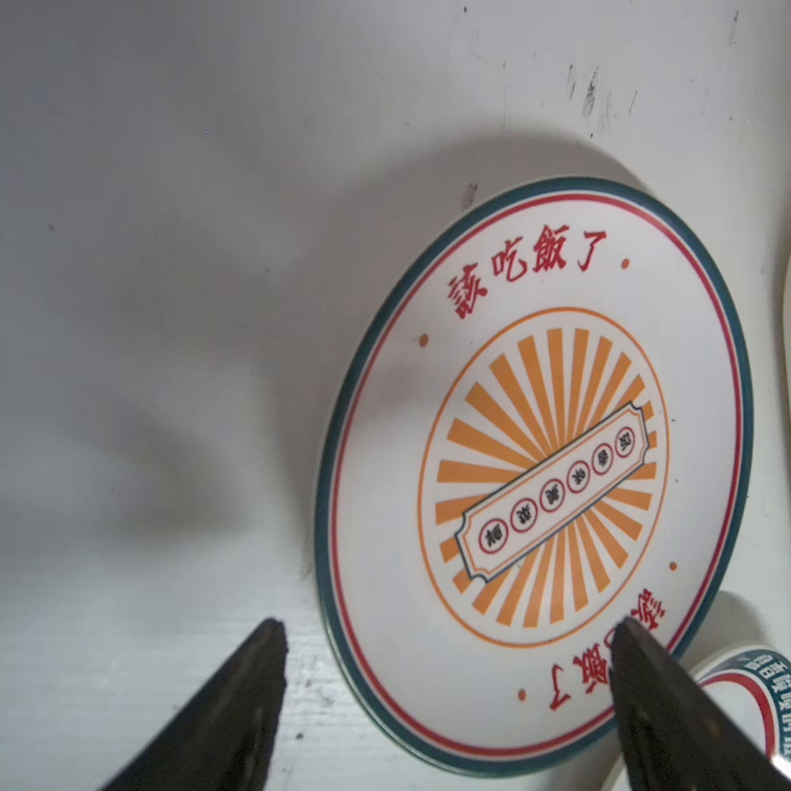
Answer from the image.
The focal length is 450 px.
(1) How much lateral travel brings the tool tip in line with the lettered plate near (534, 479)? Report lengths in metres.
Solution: Relative to the jaws, the side-to-side position of the lettered plate near (534, 479) is 0.032 metres right.
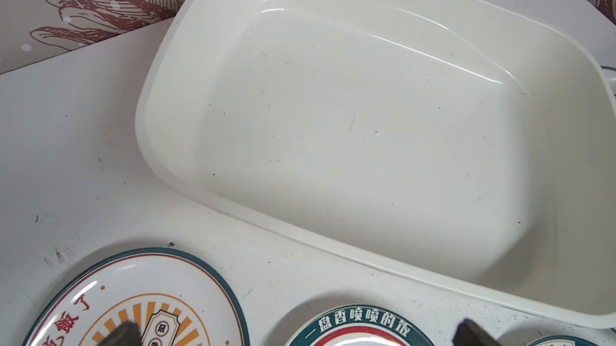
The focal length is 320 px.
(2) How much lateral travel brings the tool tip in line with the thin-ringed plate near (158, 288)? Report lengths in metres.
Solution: Relative to the jaws, the side-to-side position of the thin-ringed plate near (158, 288) is 0.122 metres left.
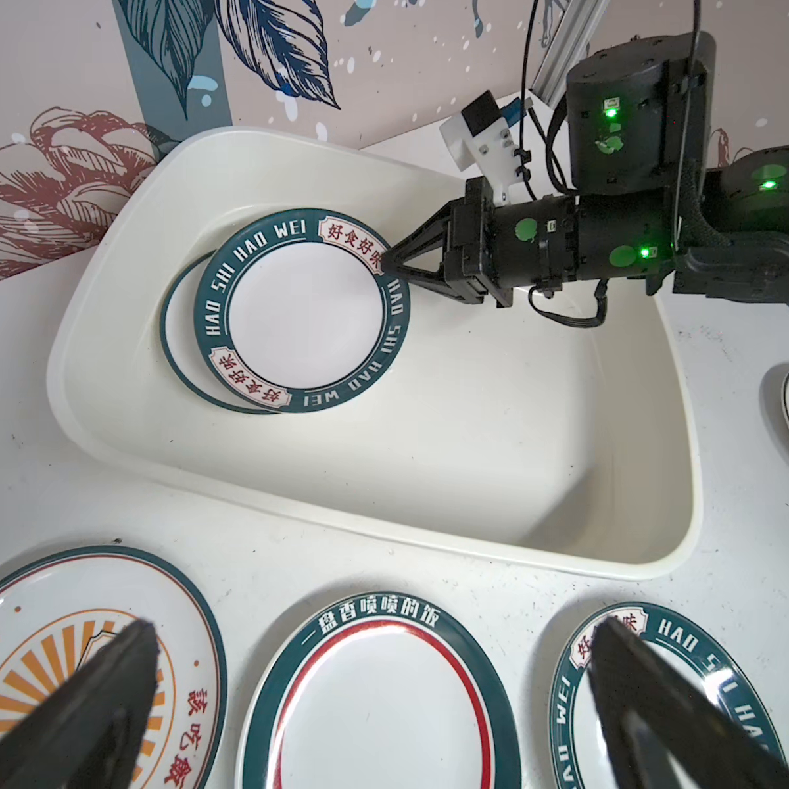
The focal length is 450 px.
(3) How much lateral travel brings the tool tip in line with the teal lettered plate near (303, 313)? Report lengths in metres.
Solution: Relative to the jaws, the side-to-side position of the teal lettered plate near (303, 313) is 0.057 metres left.
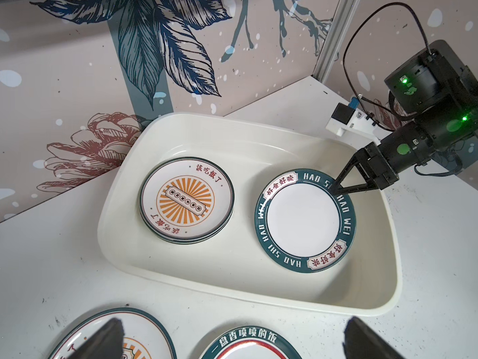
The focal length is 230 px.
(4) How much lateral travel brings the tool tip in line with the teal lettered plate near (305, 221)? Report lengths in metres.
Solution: Relative to the jaws, the side-to-side position of the teal lettered plate near (305, 221) is 0.148 metres right.
